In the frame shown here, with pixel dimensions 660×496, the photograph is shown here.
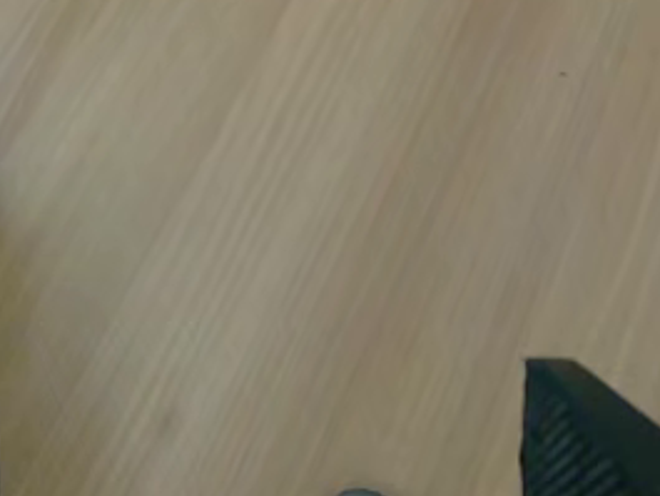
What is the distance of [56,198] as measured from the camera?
44.5cm

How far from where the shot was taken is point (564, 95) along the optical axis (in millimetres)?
429

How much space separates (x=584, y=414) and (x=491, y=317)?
29.7cm

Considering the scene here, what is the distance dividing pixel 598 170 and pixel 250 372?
0.169m

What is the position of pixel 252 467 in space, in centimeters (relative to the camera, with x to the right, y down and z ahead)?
(-2.9, 8.2, 38.1)

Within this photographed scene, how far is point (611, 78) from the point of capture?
0.429 meters

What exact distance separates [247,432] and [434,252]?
0.104 m

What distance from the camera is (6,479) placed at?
1.288 feet

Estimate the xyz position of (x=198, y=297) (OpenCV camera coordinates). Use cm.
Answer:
(-5.5, 2.0, 41.4)

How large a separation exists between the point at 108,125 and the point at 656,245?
25.3 cm

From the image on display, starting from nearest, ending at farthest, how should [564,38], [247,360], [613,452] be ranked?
[613,452]
[247,360]
[564,38]

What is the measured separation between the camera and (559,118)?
42.4 centimetres

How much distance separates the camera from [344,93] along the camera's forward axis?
0.446m

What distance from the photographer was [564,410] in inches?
4.03

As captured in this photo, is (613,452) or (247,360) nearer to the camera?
(613,452)

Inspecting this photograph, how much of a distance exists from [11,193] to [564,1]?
0.903 ft

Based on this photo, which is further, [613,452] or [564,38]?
[564,38]

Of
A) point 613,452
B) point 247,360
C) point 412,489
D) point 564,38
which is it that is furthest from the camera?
point 564,38

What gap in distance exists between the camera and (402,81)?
445 millimetres

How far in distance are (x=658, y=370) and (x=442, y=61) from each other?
170 millimetres

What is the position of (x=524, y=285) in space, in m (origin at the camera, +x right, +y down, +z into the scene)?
(0.079, 0.015, 0.395)

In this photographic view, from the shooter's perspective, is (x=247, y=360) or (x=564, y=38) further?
(x=564, y=38)

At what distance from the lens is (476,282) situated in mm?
398
